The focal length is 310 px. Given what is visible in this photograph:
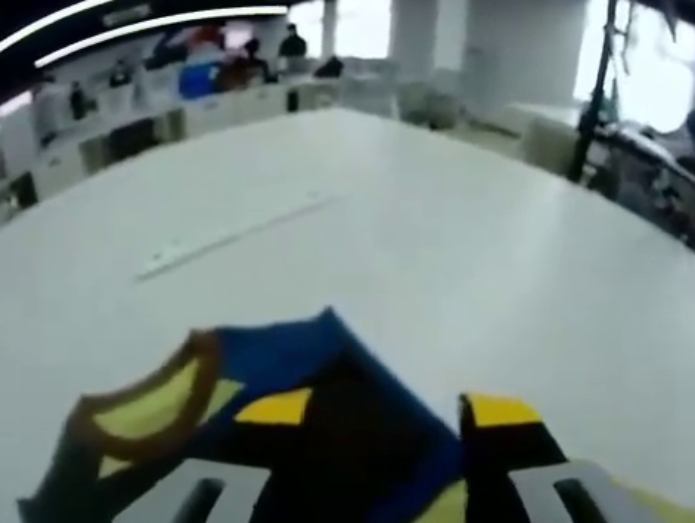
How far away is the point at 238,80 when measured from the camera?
1.923m

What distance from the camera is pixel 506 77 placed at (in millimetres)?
3644

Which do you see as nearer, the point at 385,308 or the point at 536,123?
the point at 385,308

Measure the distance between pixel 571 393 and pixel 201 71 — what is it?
8.176 feet

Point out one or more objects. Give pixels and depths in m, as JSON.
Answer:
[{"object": "yellow-trimmed neckline", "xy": [152, 407], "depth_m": 0.176}, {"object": "dark blue cloth", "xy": [344, 421], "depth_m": 0.173}]

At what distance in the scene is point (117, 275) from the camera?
0.975ft

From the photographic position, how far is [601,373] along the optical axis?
18.7cm

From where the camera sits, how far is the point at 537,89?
3389mm

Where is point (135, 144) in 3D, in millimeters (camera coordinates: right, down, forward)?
(-2048, -1085, 2316)

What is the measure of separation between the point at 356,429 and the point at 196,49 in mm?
6414

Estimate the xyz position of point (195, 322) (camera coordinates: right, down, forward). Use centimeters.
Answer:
(-13.4, 5.2, 24.8)

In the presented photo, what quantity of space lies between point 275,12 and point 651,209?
263.17 inches

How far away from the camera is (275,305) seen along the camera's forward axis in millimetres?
266

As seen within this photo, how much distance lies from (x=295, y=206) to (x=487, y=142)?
3930 mm

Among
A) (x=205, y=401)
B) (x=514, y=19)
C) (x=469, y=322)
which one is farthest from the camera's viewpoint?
(x=514, y=19)

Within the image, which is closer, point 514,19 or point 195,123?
point 195,123

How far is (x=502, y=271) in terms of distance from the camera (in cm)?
30.0

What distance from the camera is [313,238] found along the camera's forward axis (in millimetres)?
350
